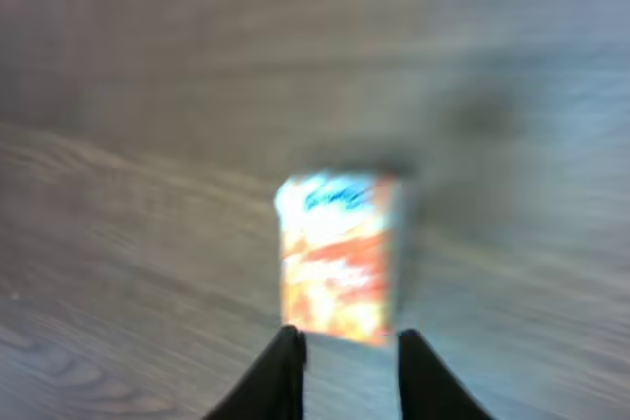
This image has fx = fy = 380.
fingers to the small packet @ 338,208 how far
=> 0.068 m
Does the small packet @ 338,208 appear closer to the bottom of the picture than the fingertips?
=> no
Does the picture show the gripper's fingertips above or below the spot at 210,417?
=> above
